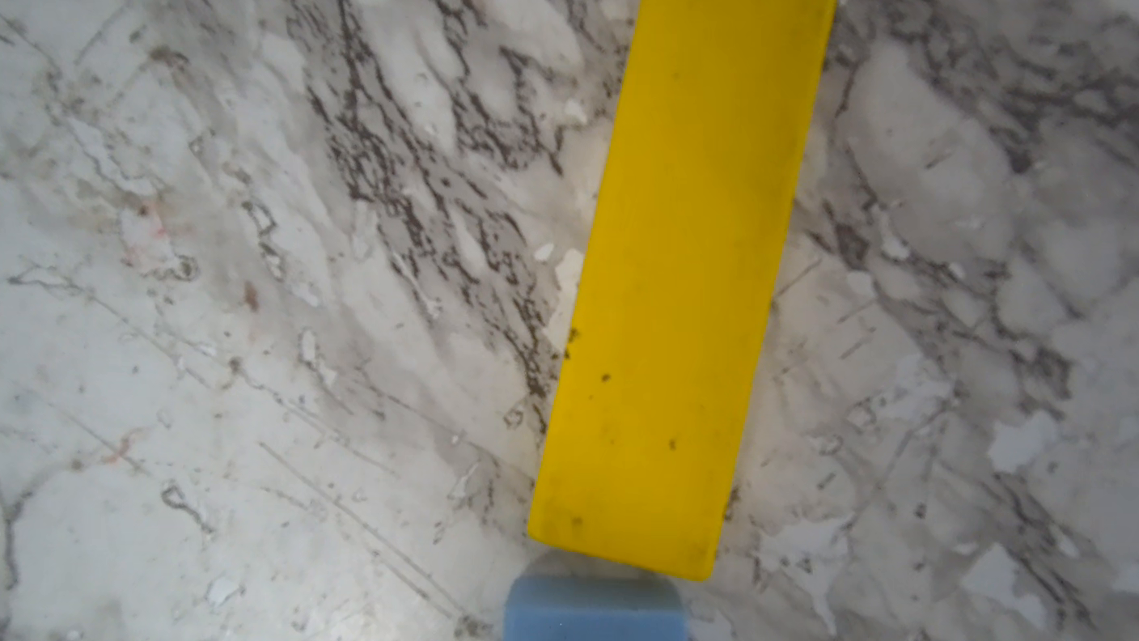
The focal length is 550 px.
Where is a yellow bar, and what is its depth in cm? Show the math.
Position in the image: (738, 6)
Opposite edges: (591, 234), (775, 273)
Size in the image = √((775 - 591)² + (273 - 234)²) = 188 px
Actual size ≈ 2.9 cm
Depth = focal length · actual size / size in the image = 550 · 2.9 / 188 = 8.5 cm
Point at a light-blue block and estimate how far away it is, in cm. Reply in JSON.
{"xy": [592, 634], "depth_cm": 8.5}
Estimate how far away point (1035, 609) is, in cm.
9.9
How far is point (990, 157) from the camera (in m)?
0.098
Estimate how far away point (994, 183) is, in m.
0.098
